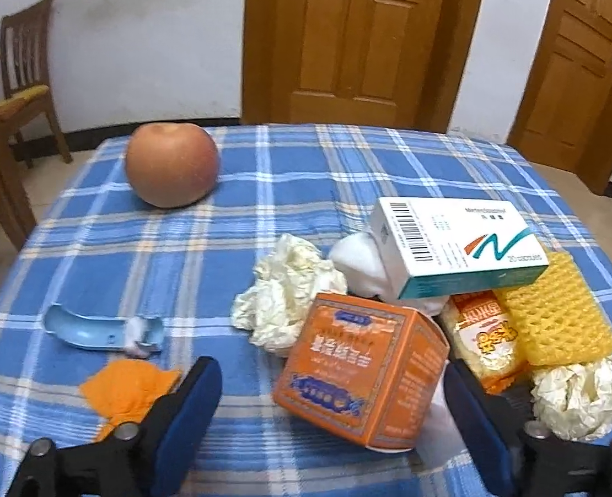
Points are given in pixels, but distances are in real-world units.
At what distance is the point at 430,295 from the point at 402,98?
1718mm

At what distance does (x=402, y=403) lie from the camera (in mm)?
101

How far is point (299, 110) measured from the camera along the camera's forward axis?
166.5 centimetres

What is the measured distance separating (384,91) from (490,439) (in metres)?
1.78

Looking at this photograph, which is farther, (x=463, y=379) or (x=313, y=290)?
(x=313, y=290)

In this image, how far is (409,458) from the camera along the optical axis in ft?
0.42

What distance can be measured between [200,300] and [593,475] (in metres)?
0.20

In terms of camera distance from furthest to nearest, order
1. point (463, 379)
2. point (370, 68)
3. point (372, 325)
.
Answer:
1. point (370, 68)
2. point (372, 325)
3. point (463, 379)

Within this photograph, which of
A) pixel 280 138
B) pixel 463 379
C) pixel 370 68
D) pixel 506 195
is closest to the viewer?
pixel 463 379

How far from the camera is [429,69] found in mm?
1450

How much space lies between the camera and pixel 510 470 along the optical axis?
5.3cm

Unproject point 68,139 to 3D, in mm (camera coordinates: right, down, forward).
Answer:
(-1296, -609, 1435)

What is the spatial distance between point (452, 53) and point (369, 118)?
0.58 metres

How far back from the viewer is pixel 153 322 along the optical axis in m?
0.16

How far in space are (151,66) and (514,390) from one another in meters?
1.65

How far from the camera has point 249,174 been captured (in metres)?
0.29

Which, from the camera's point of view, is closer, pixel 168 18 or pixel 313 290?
pixel 313 290

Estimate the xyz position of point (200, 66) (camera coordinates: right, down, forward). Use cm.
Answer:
(-47.4, -79.9, 128.4)

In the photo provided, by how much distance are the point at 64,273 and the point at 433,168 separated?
1.122 ft

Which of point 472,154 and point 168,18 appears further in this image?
point 168,18

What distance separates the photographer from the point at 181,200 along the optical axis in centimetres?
24.2

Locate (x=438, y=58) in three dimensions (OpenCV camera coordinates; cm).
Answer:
(60.5, -92.4, 135.1)

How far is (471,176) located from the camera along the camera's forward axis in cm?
32.0
